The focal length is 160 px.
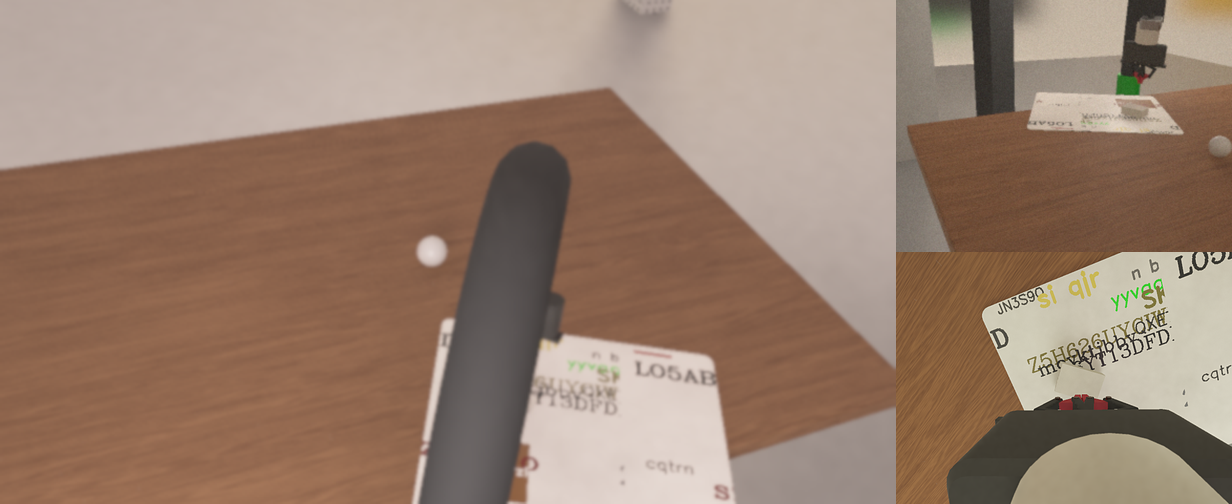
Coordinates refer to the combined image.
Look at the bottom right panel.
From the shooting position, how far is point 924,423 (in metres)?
0.248

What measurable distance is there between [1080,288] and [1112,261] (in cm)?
5.1

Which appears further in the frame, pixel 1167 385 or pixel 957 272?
pixel 1167 385

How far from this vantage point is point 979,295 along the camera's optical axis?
209 millimetres

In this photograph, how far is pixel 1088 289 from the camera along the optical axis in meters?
0.207

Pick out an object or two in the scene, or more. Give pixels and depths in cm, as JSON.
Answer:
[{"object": "block", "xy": [1079, 381], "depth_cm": 21.2}]

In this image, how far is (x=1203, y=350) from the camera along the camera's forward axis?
225mm

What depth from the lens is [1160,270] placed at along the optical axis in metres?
0.203

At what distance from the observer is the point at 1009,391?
23.8 cm

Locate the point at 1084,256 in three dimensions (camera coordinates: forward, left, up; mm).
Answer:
(201, -26, 154)

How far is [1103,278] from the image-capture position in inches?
8.03

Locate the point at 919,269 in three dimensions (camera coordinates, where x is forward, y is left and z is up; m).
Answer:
(0.201, 0.185, 0.140)

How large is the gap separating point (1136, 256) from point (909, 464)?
464mm

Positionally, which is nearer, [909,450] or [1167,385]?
[1167,385]

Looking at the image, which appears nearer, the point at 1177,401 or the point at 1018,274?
the point at 1018,274

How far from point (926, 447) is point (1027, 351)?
0.763 ft

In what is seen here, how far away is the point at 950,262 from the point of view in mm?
200

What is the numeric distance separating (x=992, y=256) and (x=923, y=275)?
3.70 inches
